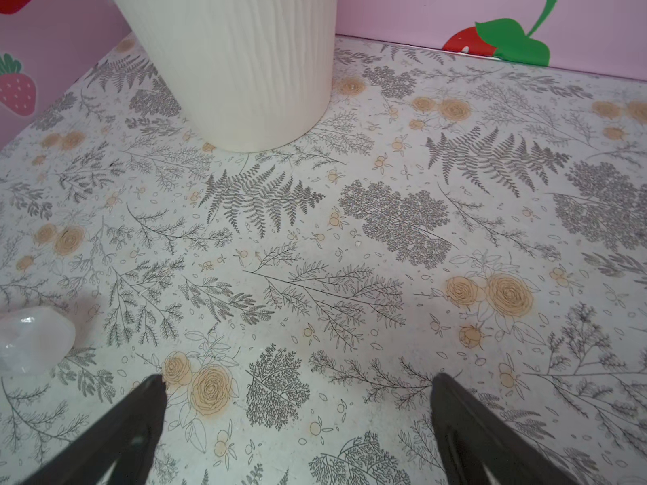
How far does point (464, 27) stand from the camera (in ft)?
1.425

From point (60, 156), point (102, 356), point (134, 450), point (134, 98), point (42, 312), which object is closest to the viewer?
point (134, 450)

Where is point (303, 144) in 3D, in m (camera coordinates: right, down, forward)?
(-0.030, -0.124, 0.365)

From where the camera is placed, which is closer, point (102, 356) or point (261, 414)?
point (261, 414)

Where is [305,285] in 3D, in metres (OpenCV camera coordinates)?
(-0.021, 0.041, 0.282)

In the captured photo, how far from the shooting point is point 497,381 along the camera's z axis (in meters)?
0.244

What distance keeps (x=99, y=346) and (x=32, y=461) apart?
0.094m

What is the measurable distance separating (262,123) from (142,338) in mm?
258

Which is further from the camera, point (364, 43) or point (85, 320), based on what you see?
point (364, 43)

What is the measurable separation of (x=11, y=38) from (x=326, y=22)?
21.59 inches

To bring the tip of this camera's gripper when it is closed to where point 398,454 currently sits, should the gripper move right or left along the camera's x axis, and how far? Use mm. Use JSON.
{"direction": "right", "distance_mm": 67}

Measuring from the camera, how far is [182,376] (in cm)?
24.7

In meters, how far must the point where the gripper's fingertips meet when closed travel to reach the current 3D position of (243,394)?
0.177

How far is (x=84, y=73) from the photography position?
51.1 centimetres

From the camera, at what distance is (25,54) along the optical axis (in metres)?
0.423

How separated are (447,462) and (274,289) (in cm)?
21.2

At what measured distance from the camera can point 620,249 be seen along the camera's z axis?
0.291 m

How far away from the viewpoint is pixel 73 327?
24.6 centimetres

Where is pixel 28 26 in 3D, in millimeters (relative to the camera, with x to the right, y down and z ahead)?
(-512, -351, 415)

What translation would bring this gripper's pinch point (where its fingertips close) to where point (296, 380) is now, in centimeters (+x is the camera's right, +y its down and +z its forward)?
(-1.5, 6.7, 15.0)

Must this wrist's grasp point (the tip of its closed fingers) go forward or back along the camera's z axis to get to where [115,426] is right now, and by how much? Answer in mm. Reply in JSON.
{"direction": "back", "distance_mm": 28}

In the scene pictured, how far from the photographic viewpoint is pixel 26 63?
0.426 m

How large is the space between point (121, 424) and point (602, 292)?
0.368 meters

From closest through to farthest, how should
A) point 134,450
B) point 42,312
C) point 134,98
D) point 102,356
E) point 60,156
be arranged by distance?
point 134,450, point 42,312, point 102,356, point 60,156, point 134,98

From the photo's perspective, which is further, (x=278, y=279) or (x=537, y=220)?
(x=537, y=220)

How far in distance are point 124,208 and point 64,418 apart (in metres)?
0.218

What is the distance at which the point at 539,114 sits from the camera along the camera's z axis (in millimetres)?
372
